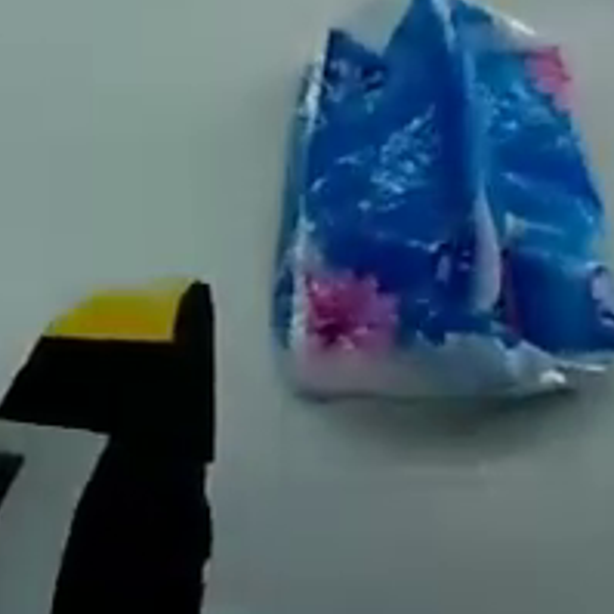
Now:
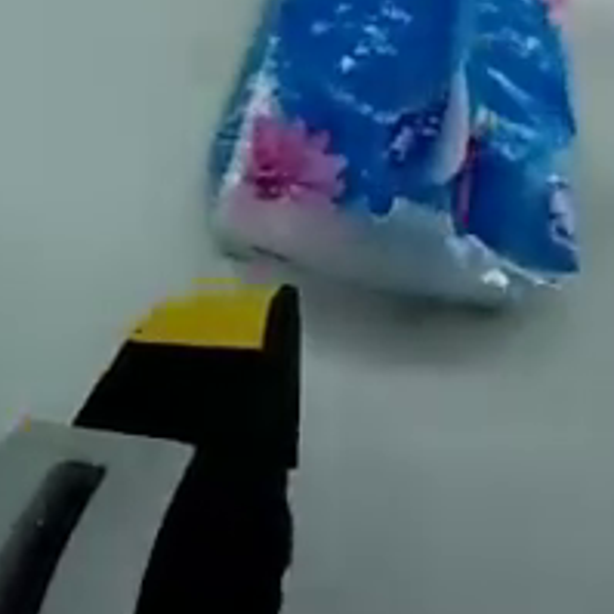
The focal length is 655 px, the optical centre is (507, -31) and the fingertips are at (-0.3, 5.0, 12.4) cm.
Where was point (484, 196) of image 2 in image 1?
[529, 300]
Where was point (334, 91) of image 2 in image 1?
[372, 232]
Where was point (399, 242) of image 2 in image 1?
[457, 365]
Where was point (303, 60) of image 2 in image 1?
[337, 208]
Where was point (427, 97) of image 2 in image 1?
[456, 229]
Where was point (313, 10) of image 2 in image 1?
[334, 158]
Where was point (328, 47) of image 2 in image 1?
[357, 191]
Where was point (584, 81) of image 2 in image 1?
[600, 159]
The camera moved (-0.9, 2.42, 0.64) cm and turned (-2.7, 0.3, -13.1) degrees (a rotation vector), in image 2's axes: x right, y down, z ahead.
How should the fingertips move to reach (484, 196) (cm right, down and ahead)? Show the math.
In image 1: (529, 300)
Lens distortion: too large to triangulate
Depth ≈ 17.0 cm
Right of the camera ≈ -0.6 cm
Down from the camera ≈ 6.1 cm
Offset = (right, down, depth) - fingertips = (-0.6, 6.1, 17.0) - (-0.3, 5.0, 12.4) = (-0.3, 1.1, 4.6) cm
Between the fingers? no
